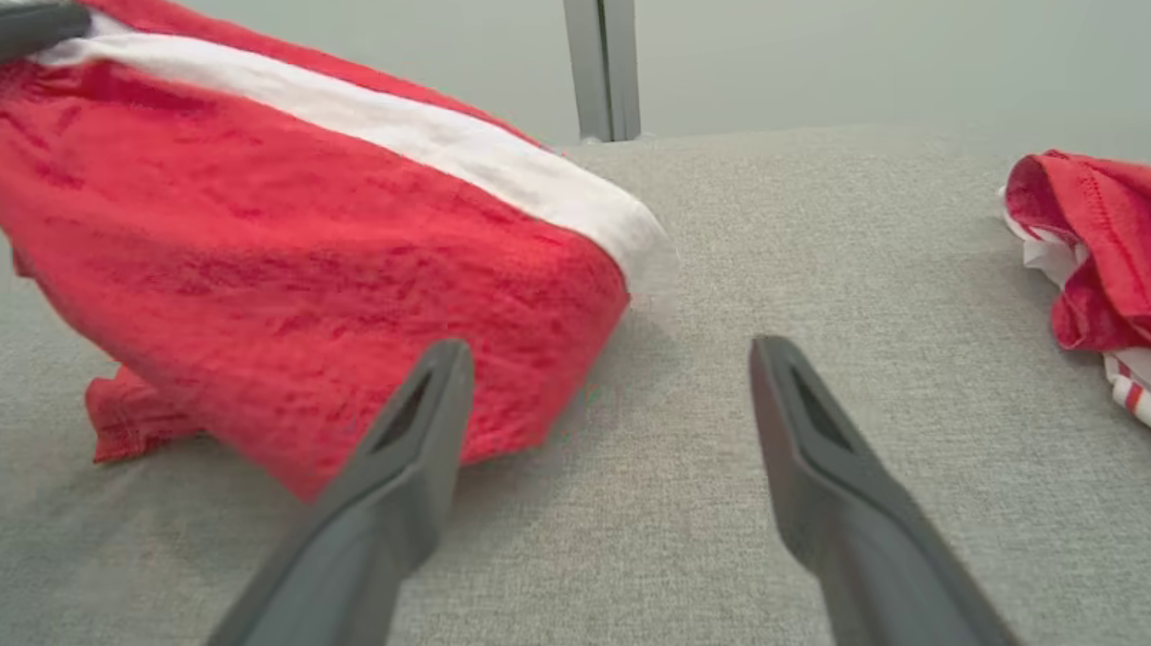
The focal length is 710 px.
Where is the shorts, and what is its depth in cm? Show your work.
Pixel: (283, 220)
Edges: (210, 434), (340, 59)
Size in pixels = √((340 − 210)² + (434 − 59)²) = 397 px
Actual size ≈ 12.1 cm
Depth = focal length × actual size / size in pixels = 710 × 12.1 / 397 = 21.6 cm
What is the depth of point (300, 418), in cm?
19.0
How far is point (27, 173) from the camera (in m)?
0.188
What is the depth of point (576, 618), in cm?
20.2
